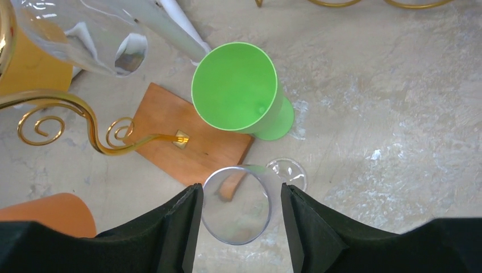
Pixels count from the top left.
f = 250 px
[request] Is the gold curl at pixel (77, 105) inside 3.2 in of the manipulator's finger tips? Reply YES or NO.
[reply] NO
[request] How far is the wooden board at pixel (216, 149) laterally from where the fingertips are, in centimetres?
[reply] left 4.3 cm
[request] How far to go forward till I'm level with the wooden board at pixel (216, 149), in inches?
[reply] ~6.7 in
